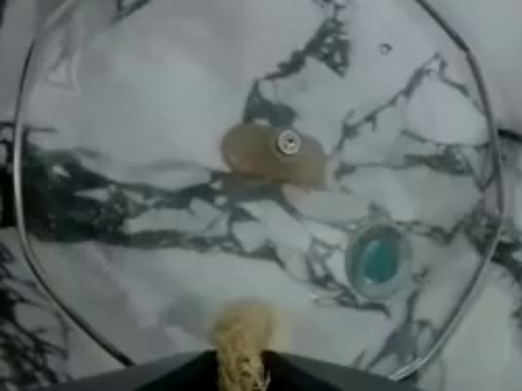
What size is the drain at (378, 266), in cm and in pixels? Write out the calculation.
Actual span ≈ 5.7 cm
Endpoints: (378, 225), (378, 298)
Span in the image = 298 - 225 = 73 px
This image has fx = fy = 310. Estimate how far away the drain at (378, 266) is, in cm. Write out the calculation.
Distance from the camera = focal length · actual span / span in the image = 310 · 5.7 / 73 = 24.2 cm
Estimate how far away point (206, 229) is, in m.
0.211
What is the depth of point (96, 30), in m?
0.201
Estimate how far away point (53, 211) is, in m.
0.192
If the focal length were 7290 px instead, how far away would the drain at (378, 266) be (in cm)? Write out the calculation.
Distance from the camera = focal length · actual span / span in the image = 7290 · 5.7 / 73 = 569.2 cm
